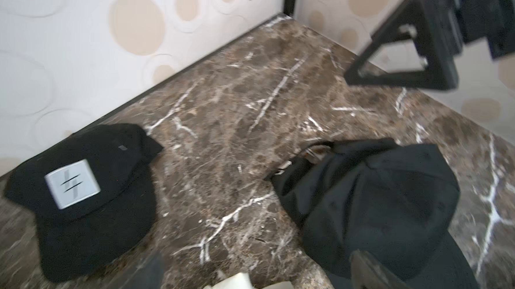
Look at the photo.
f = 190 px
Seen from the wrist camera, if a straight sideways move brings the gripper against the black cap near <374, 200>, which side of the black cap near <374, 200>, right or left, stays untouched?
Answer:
right
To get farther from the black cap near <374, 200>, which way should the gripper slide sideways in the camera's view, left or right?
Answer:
left
